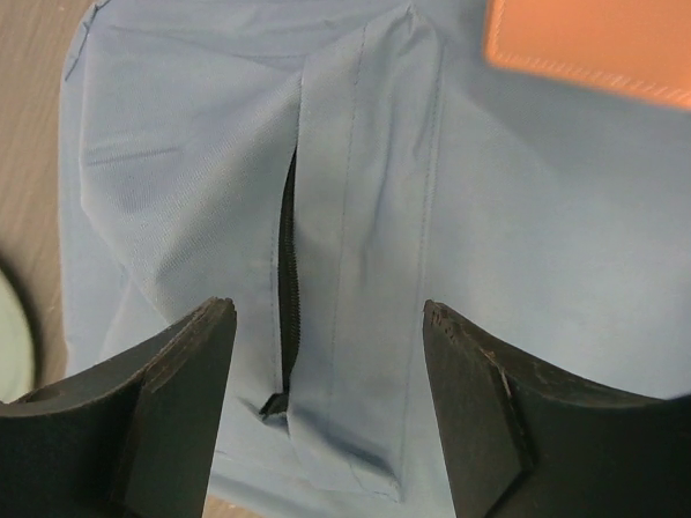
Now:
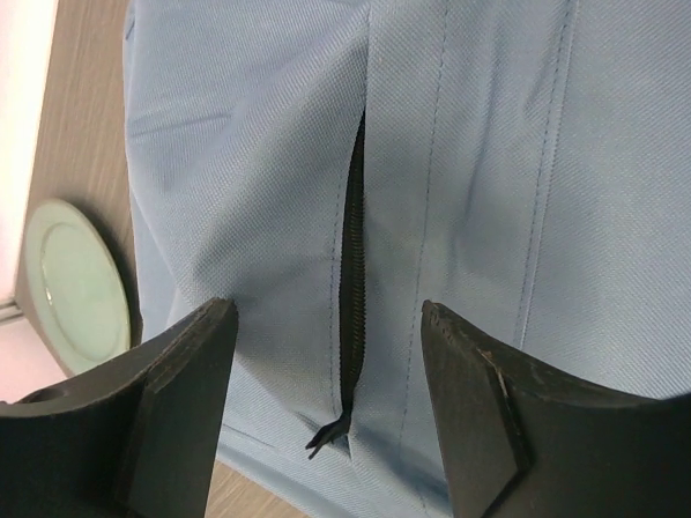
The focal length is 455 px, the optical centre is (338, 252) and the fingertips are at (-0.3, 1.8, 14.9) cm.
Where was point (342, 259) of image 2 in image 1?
[279, 265]
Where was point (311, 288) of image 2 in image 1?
[255, 289]
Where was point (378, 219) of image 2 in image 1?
[305, 234]
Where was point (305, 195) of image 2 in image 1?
[249, 215]
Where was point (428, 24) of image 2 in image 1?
[343, 90]
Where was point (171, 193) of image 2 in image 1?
[132, 212]
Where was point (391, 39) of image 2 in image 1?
[317, 98]
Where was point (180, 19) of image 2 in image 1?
[133, 68]
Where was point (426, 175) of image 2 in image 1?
[343, 198]
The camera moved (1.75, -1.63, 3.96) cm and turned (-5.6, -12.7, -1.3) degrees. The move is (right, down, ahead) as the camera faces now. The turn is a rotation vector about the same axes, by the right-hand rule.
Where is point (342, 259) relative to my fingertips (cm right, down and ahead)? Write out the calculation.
Same point in image 1: (279, 265)
Lens distortion: small
With the camera's turn undone = (279, 265) rotated by (5.6, 12.7, 1.3) degrees = (381, 220)
Shift in x = 381 - 342 = 39 px
Pixels from centre = 381 - 338 = 43 px
Depth = (focal length · move right - pixels from centre · move ahead) / shift = (455 · 1.75 - 43 · 3.96) / 39 = (796.25 - 170.28) / 39 = 625.97 / 39 = 16.1 cm
Right of the camera = (x - centre x) · depth / focal length = (342 - 338) · 16.1 / 455 = 0.1 cm
Down from the camera = (y - centre y) · depth / focal length = (259 - 252) · 16.1 / 455 = 0.2 cm
From the fingertips = (right, down, depth) - fingertips = (0.1, 0.2, 16.1) - (-0.3, 1.8, 14.9) = (0.4, -1.6, 1.2) cm
Between the fingers? no
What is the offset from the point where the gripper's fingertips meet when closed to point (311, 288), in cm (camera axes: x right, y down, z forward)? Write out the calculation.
Same point in image 1: (255, 289)
Lens distortion: small
With the camera's turn undone = (255, 289) rotated by (5.6, 12.7, 1.3) degrees = (357, 243)
Shift in x = 357 - 311 = 46 px
Pixels from centre = 357 - 338 = 19 px
Depth = (focal length · move right - pixels from centre · move ahead) / shift = (455 · 1.75 - 19 · 3.96) / 46 = (796.25 - 75.24) / 46 = 721.01 / 46 = 15.7 cm
Right of the camera = (x - centre x) · depth / focal length = (311 - 338) · 15.7 / 455 = -0.9 cm
Down from the camera = (y - centre y) · depth / focal length = (288 - 252) · 15.7 / 455 = 1.2 cm
From the fingertips = (right, down, depth) - fingertips = (-0.9, 1.2, 15.7) - (-0.3, 1.8, 14.9) = (-0.6, -0.6, 0.8) cm
Between the fingers? maybe
